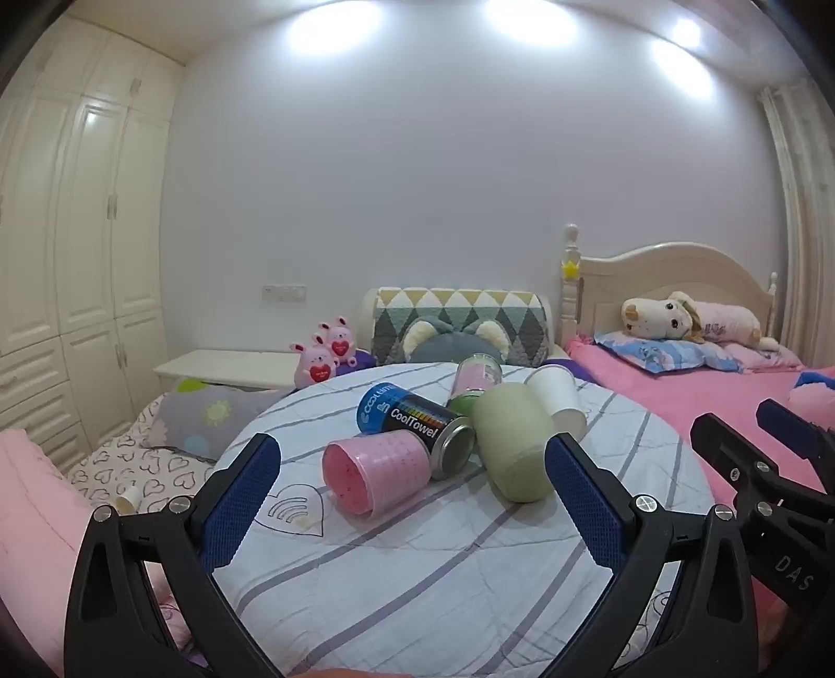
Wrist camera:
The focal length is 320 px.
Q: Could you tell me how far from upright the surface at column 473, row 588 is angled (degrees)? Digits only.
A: 90
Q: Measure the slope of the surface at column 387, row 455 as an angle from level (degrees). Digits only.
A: 31
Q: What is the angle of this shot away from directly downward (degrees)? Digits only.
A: 76
